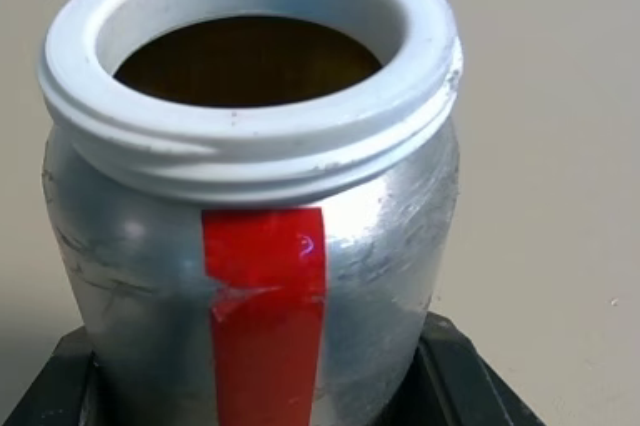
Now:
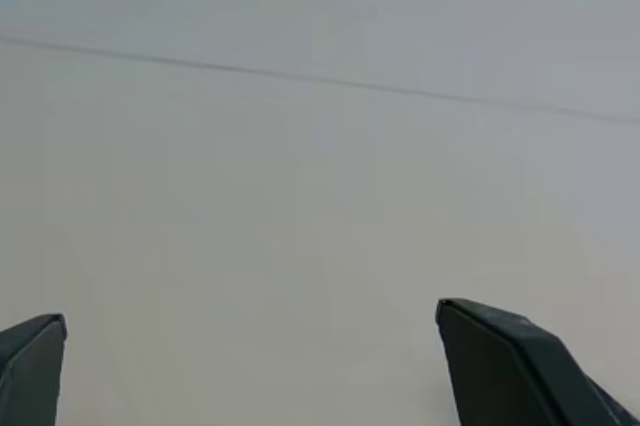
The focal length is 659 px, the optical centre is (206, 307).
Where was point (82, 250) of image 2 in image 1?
out of view
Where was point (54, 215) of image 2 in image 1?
out of view
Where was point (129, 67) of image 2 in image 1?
out of view
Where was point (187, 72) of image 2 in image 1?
out of view
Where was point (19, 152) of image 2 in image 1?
out of view
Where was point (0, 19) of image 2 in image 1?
out of view
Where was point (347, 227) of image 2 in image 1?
out of view
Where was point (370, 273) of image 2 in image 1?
out of view
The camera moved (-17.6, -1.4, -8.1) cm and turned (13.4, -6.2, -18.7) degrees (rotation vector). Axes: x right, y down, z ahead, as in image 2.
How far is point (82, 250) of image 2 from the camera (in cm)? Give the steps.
Same point in image 1: out of view, so can't triangulate
Depth by eye ≈ 31.2 cm
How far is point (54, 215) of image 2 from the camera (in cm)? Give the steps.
Same point in image 1: out of view, so can't triangulate
Depth by eye ≈ 33.1 cm
